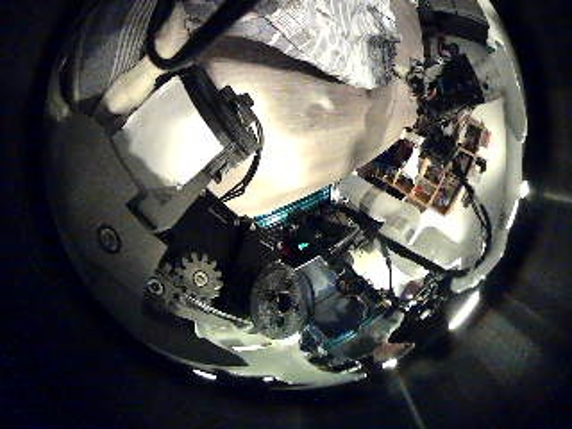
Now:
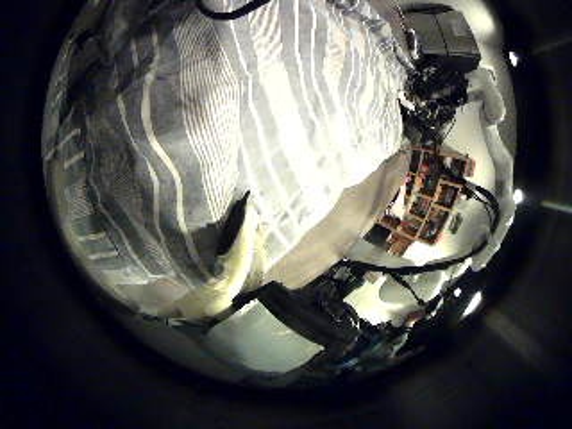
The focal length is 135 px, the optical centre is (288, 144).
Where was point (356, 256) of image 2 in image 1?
[353, 194]
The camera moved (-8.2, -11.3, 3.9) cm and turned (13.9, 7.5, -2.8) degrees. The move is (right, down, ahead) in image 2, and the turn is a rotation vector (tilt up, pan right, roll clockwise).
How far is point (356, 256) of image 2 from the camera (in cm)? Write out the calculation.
In image 1: (353, 194)
Lens distortion: too large to triangulate
Depth by eye ~ 35.4 cm
